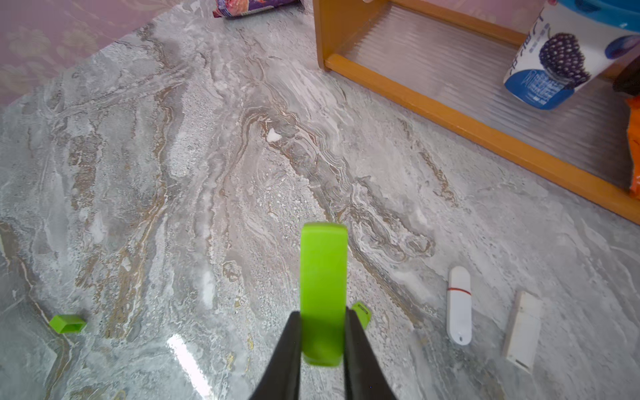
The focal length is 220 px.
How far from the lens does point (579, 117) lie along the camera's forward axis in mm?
266

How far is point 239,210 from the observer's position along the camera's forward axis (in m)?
0.25

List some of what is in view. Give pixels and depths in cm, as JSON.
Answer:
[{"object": "grey marble table", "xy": [207, 173], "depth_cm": 27.3}, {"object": "bright green plastic USB drive", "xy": [323, 270], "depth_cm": 8.5}]

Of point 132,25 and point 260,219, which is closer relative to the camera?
point 260,219

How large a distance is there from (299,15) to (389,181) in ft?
1.11

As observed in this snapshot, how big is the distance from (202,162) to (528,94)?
0.39 metres

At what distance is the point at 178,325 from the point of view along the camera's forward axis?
0.21 metres

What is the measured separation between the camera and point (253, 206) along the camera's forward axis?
250mm

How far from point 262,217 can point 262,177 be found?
0.05 meters

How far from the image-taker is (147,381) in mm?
190

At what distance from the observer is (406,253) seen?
220 millimetres

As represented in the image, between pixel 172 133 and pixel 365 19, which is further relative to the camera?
pixel 365 19

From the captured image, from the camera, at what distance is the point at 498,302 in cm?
19.8

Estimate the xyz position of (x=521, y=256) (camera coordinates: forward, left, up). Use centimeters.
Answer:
(21.2, -19.0, -5.3)

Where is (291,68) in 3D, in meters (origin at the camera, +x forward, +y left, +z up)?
(0.340, 0.044, 0.180)

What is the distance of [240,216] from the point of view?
24.7cm

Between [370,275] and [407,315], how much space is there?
0.04m

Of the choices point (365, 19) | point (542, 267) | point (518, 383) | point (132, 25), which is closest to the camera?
point (518, 383)
